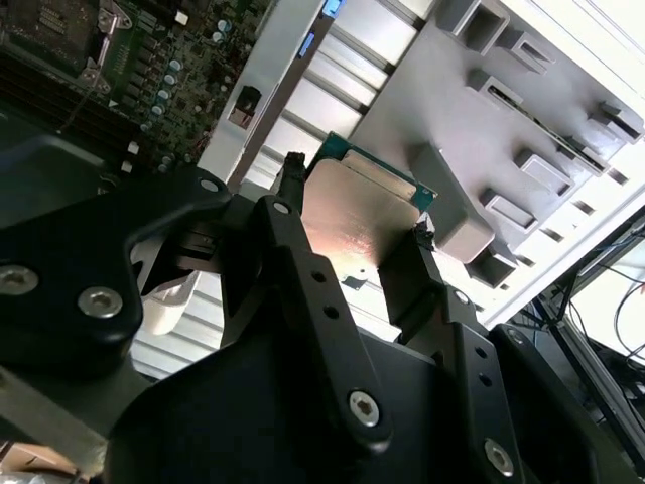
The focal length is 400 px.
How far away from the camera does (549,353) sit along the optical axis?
1.709 meters

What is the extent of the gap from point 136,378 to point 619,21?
0.410 m

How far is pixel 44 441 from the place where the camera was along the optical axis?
60mm

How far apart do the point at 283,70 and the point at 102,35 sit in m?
0.211

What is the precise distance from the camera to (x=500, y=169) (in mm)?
375

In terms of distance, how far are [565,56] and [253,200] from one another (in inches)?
12.99

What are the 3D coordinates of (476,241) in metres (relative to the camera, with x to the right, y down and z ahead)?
(0.099, 0.001, 0.254)

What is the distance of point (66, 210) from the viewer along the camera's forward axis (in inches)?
2.99

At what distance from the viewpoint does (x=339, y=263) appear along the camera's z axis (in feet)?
0.506

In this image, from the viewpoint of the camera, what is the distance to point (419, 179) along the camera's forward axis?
346 mm

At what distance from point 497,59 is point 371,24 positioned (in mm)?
107

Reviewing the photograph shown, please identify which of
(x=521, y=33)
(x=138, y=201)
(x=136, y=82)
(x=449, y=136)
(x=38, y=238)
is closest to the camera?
(x=38, y=238)

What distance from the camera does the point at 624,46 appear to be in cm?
32.1

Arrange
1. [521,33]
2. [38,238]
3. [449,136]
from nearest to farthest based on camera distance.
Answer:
[38,238], [521,33], [449,136]

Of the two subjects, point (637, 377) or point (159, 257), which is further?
point (637, 377)

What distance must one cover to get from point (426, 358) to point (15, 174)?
1.069 ft

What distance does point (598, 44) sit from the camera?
0.320 metres

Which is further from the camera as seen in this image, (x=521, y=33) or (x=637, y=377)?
(x=637, y=377)

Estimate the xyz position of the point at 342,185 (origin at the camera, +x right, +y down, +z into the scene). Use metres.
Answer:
(0.007, -0.019, 0.136)

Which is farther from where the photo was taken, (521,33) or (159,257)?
(521,33)

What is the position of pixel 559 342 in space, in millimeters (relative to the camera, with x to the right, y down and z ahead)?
(676, 289, 1120)

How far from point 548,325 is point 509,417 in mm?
1282

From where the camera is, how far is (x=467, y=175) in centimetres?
37.9
